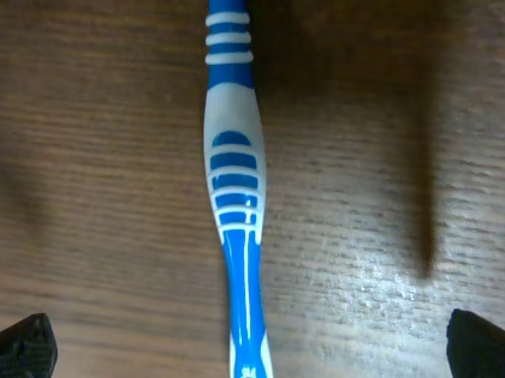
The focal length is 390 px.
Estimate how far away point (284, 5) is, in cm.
7.8
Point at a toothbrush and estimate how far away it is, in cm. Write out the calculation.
Pixel: (235, 150)
Edges: (209, 196), (264, 192)
Size in the image = sqrt((264 - 209)^2 + (196 - 192)^2) = 55 px
True size ≈ 1.2 cm
Depth = focal length * true size / size in the image = 390 * 1.2 / 55 = 8.5 cm
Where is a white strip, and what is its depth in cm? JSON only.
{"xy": [229, 16], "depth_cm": 7.4}
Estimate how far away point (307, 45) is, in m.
0.081
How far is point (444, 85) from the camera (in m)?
0.081
